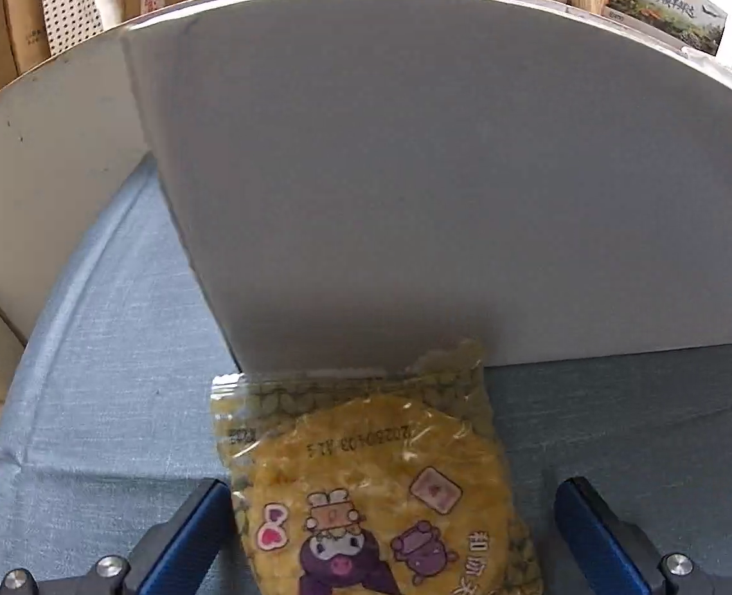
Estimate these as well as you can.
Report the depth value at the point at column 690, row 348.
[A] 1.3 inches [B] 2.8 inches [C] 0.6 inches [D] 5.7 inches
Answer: D
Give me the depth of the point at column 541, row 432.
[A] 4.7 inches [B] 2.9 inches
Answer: A
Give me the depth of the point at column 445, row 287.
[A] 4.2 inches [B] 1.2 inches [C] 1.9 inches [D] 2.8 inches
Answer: A
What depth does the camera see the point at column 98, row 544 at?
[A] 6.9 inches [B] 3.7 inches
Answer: B
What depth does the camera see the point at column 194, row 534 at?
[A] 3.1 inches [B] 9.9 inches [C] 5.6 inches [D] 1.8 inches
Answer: A
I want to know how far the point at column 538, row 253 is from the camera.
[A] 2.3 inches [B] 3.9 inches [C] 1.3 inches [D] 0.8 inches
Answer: B
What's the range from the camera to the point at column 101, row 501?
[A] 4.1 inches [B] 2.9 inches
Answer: A
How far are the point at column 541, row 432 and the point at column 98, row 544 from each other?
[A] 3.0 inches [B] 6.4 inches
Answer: B
